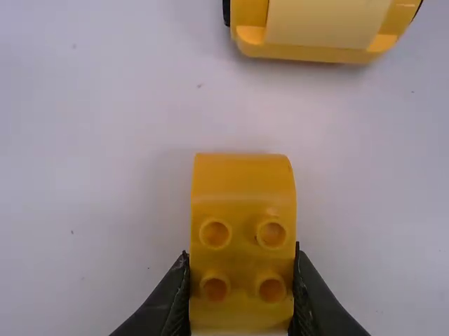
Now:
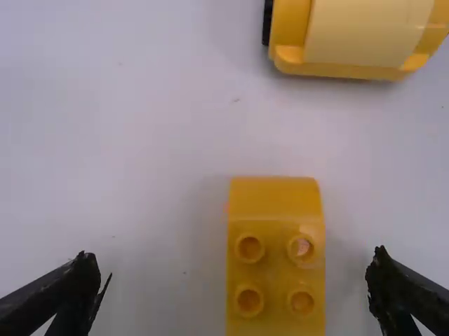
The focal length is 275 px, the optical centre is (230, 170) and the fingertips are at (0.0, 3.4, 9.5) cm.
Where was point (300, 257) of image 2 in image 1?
[270, 242]
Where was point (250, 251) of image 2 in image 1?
[215, 237]
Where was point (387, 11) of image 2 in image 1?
out of view
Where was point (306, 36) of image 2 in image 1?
[267, 15]
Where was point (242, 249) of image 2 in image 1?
[207, 235]
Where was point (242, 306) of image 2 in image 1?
[207, 297]
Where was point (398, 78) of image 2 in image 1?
[367, 60]
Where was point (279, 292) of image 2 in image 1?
[247, 280]
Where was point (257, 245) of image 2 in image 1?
[223, 230]
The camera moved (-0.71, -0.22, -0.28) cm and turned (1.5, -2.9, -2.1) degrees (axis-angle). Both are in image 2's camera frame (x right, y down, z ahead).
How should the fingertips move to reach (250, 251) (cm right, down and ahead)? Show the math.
In image 1: (215, 237)
Lens distortion: small
Corrected for the turn = (215, 237) rotated by (-1.5, 2.9, 2.1) degrees = (226, 244)
Shift in x = 226 − 250 = -24 px
Pixels from centre = 226 − 230 = -4 px
Depth = (focal length × move right − pixels from centre × move ahead) ÷ shift = (275 × (-0.71) − (-4) × (-0.28)) ÷ (-24) = (-195.25 − 1.12) ÷ (-24) = -196.37 ÷ (-24) = 8.2 cm
Right of the camera = (x − centre x) × depth ÷ focal length = (250 − 230) × 8.2 ÷ 275 = 0.6 cm
Down from the camera = (y − centre y) × depth ÷ focal length = (251 − 170) × 8.2 ÷ 275 = 2.4 cm
Offset = (right, down, depth) − fingertips = (0.6, 2.4, 8.2) − (0.0, 3.4, 9.5) = (0.6, -1.0, -1.3) cm
Between the fingers? maybe
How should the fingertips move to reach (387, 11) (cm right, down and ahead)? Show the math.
In image 1: out of view, so can't triangulate
Depth ≈ 7.8 cm
Right of the camera = (x − centre x) × depth ÷ focal length = (387 − 230) × 7.8 ÷ 275 = 4.5 cm
Down from the camera = (y − centre y) × depth ÷ focal length = (11 − 170) × 7.8 ÷ 275 = -4.5 cm
Offset = (right, down, depth) − fingertips = (4.5, -4.5, 7.8) − (0.0, 3.4, 9.5) = (4.5, -7.9, -1.7) cm
Between the fingers? no
